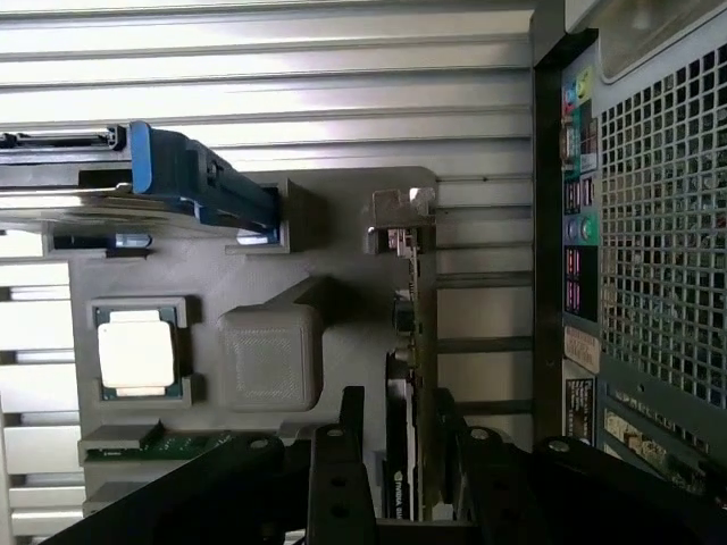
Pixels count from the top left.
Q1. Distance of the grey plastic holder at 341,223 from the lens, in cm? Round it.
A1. approximately 26 cm

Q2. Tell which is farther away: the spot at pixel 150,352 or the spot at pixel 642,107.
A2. the spot at pixel 150,352

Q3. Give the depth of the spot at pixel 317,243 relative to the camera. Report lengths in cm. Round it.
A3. approximately 26 cm

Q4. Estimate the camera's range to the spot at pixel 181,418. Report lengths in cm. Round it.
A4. approximately 27 cm

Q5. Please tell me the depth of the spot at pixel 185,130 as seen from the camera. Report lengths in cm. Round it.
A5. approximately 26 cm

